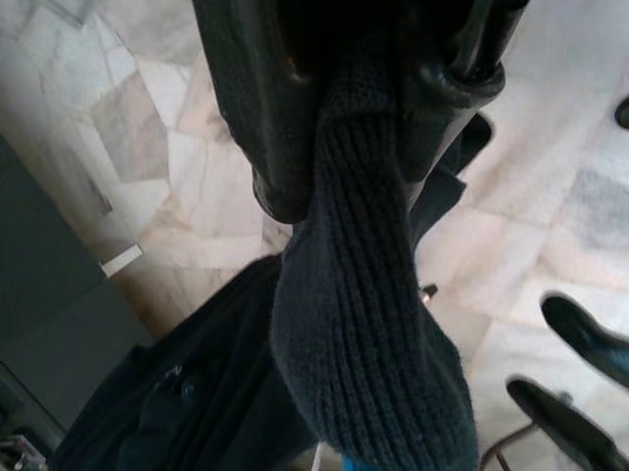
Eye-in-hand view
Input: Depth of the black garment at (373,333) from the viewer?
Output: Around 5.8 cm
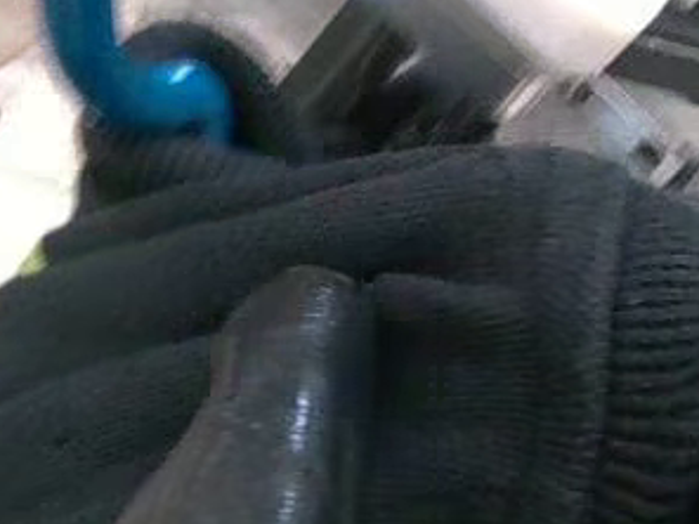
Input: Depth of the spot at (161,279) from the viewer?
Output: Around 11.7 cm
